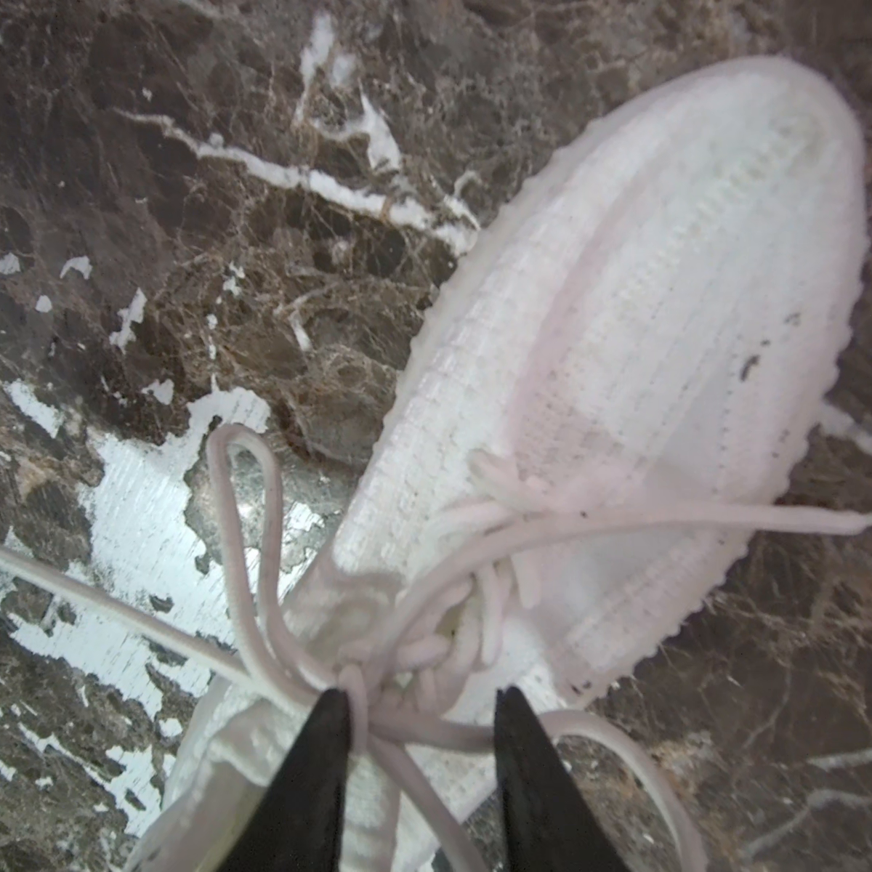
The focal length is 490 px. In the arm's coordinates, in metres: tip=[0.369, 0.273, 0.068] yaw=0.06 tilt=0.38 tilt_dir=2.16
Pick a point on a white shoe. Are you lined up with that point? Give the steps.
White shoe: at (621, 373)
Where the gripper would land: (421, 708)
Error right in the image ≈ 0.040 m
Error up in the image ≈ 0.061 m
Image right, in the arm's axes = (cos(yaw), sin(yaw)) = (cos(0.06), sin(0.06)) = (0.998, 0.060)
Image up, in the arm's axes = (-sin(yaw), cos(yaw)) = (-0.060, 0.998)
Move = error right × image right + error up × image up = 0.040 × (0.998, 0.060) + 0.061 × (-0.060, 0.998) = (0.036, 0.063) m
Goal = tip + move = (0.369, 0.273) + (0.036, 0.063) = (0.405, 0.336) m
Length of the move = √(0.036² + 0.063²) = 0.073 m
Lined up (within 0.02 m)? 0.073 ≥ 0.02, so no
